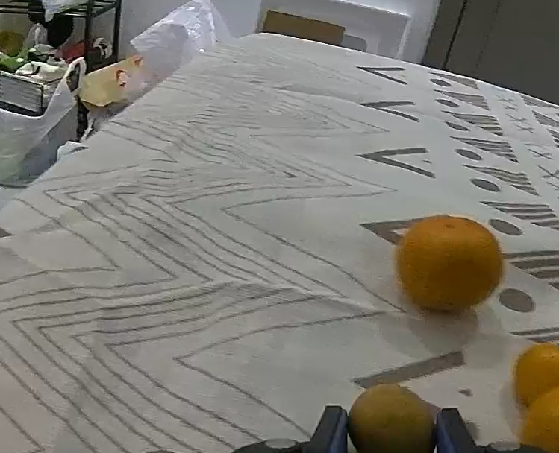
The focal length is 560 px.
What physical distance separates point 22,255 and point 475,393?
0.189 metres

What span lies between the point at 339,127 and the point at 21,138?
1417 millimetres

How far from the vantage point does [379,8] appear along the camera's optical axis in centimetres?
161.4

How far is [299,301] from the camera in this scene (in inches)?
8.48

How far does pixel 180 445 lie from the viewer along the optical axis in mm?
156

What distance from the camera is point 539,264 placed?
0.836ft

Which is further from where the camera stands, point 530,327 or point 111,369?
point 530,327

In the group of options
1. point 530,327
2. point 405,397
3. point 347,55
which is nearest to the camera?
point 405,397

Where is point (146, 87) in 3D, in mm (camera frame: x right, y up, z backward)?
(-420, 429, -1652)

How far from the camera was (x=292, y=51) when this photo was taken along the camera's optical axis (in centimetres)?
48.4

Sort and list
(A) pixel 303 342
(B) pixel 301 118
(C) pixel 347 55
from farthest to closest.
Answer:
(C) pixel 347 55
(B) pixel 301 118
(A) pixel 303 342

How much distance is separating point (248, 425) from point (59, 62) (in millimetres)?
1588

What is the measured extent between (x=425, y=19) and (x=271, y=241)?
5.186ft

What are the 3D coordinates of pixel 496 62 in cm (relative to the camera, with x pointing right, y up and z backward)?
(66.6, 53.9, -162.3)

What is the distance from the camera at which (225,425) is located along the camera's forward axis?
16.4 cm

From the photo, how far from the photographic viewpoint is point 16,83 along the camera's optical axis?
148.5 cm

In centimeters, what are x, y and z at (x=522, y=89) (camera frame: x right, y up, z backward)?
(76.7, 46.4, -164.6)

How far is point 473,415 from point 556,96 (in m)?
1.739

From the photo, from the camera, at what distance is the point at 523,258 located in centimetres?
25.5

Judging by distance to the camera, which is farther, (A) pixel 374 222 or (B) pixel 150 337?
(A) pixel 374 222

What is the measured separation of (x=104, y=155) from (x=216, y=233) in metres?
0.092

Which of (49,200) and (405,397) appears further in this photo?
(49,200)

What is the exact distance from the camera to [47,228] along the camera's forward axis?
0.231 meters
